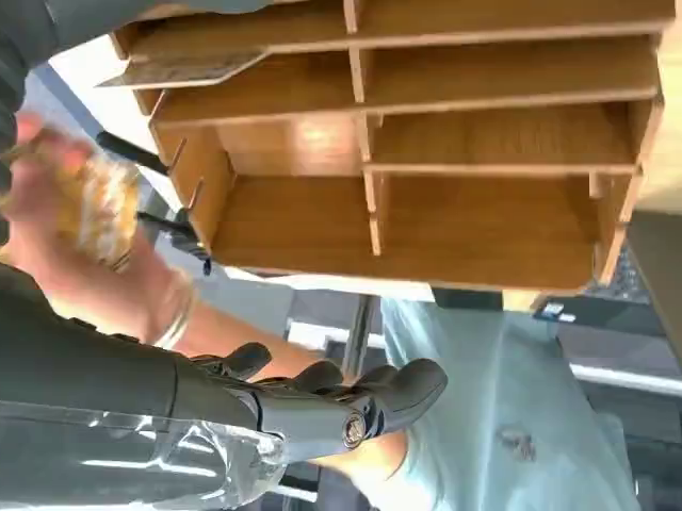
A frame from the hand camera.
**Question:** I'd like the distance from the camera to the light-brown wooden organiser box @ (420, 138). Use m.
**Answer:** 0.200

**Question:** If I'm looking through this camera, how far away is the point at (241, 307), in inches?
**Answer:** 45.8

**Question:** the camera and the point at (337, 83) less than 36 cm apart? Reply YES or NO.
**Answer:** YES

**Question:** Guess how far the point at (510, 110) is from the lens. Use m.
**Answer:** 0.196

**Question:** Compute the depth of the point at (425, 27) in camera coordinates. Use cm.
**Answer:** 16.2

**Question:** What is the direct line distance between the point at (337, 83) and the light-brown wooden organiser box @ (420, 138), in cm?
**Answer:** 4.2

